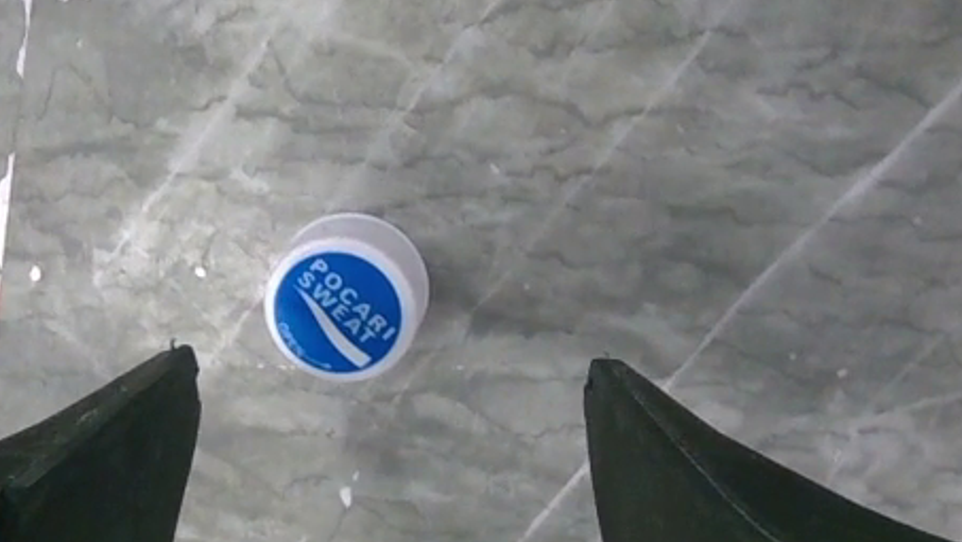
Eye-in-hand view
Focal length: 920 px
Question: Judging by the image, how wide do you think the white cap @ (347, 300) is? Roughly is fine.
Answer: 3 centimetres

